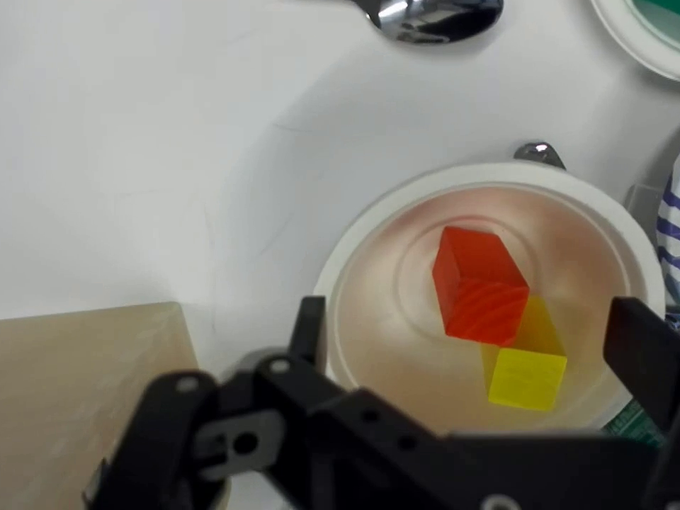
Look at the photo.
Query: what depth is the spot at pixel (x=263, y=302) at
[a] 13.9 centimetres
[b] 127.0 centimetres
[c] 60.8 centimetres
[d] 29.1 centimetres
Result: d
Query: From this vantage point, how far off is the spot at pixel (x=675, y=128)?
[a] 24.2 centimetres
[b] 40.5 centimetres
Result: a
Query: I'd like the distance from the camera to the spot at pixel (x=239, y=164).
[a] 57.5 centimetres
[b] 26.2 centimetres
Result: b
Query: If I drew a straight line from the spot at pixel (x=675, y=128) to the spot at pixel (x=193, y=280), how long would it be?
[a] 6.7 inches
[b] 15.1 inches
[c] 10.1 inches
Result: c
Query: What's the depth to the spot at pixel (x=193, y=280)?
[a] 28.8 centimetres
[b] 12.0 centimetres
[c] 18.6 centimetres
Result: a
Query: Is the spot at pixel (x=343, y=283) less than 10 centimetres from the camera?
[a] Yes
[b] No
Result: b
